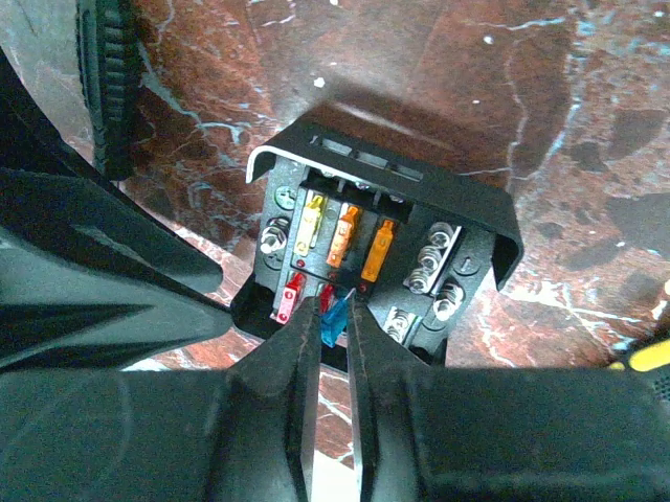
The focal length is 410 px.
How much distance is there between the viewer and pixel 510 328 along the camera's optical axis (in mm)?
173

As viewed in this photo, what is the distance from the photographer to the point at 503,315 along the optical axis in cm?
17.1

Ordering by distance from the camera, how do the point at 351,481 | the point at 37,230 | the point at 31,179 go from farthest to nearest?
1. the point at 351,481
2. the point at 31,179
3. the point at 37,230

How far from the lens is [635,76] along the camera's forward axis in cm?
11.6

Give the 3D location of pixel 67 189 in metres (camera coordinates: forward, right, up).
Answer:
(0.132, -0.088, 0.021)

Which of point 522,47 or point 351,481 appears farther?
point 351,481

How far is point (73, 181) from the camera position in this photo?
13.2 centimetres

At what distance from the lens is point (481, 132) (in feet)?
0.444

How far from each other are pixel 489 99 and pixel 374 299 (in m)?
0.079

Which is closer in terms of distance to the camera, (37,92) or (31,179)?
(31,179)

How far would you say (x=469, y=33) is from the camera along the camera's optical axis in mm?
122

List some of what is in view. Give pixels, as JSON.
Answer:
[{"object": "blue fuse", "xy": [335, 326]}]

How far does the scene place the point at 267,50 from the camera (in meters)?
0.140

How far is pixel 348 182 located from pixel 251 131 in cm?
4.6

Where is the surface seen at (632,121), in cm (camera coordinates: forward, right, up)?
(12.2, 8.8, 4.0)

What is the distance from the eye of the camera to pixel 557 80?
122 millimetres

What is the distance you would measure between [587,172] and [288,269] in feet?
0.357

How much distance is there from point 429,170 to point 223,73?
0.270 feet
